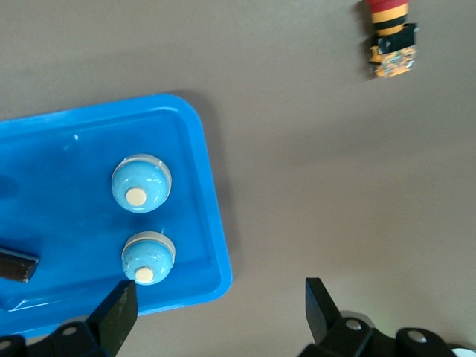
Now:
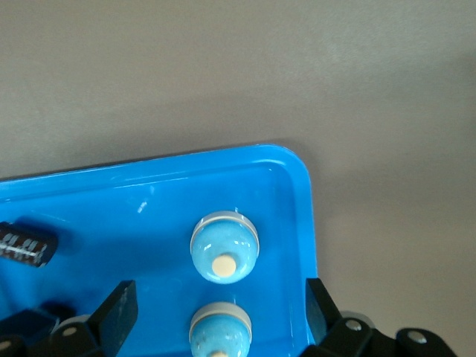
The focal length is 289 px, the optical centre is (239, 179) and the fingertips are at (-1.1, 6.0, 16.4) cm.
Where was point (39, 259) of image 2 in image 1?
out of view
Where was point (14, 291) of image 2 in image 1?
out of view
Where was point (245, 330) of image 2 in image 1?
[166, 251]
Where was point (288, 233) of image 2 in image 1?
[191, 170]
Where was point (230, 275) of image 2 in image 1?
[142, 204]
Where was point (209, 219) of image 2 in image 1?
[125, 160]
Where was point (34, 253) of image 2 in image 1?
out of view
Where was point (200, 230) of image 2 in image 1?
[117, 170]
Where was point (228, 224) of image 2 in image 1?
[140, 163]
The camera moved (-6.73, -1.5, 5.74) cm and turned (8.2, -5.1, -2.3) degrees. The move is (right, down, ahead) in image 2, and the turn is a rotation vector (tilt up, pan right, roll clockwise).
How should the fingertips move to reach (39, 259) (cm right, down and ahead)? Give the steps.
Same point in image 1: out of view, so can't triangulate
Depth by eye ≈ 25.1 cm
Right of the camera ≈ -17.6 cm
Down from the camera ≈ 7.0 cm
Offset = (right, down, depth) − fingertips = (-17.6, 7.0, 25.1) − (-1.1, 6.0, 16.4) = (-16.5, 1.0, 8.7) cm
Is that point where the fingertips would close? no
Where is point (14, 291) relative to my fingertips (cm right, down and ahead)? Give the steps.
Same point in image 1: out of view, so can't triangulate
Depth by eye ≈ 28.6 cm
Right of the camera ≈ -22.6 cm
Down from the camera ≈ 11.2 cm
Offset = (right, down, depth) − fingertips = (-22.6, 11.2, 28.6) − (-1.1, 6.0, 16.4) = (-21.5, 5.2, 12.2) cm
Is that point where the fingertips would close? no
